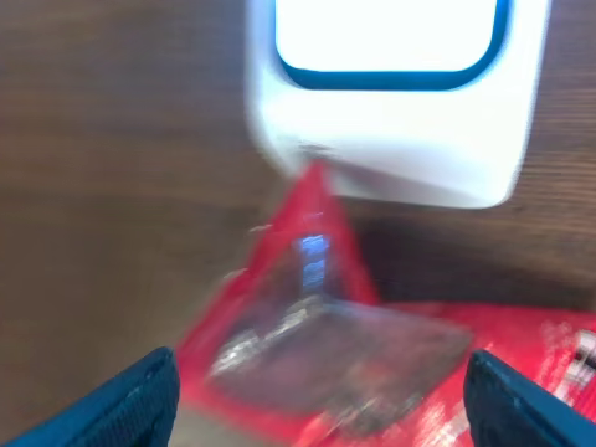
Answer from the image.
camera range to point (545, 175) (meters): 0.158
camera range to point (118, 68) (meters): 0.258
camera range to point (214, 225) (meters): 0.213
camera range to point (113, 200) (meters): 0.242
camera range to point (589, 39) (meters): 0.159
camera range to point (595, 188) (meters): 0.150
